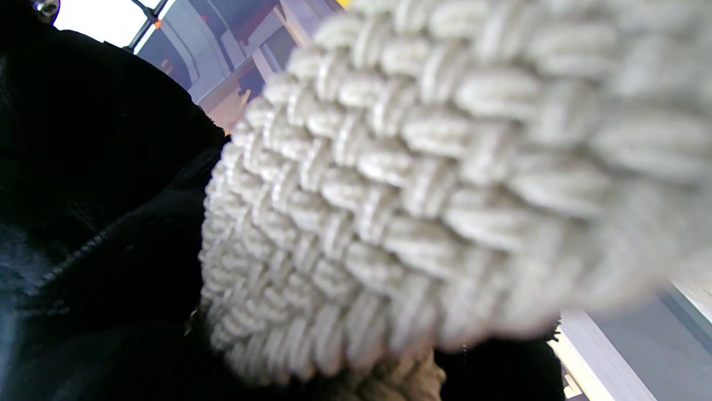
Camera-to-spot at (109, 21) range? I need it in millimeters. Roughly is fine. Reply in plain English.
In this image, the depth of the spot at (109, 21) is roughly 830 mm.

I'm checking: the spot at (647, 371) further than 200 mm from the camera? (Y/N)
Y

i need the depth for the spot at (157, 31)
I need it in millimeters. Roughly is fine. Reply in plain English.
The spot at (157, 31) lies at roughly 871 mm from the camera.

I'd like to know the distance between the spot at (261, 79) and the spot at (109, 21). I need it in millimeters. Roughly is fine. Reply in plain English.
The spot at (109, 21) lies at a distance from the spot at (261, 79) of about 539 mm.

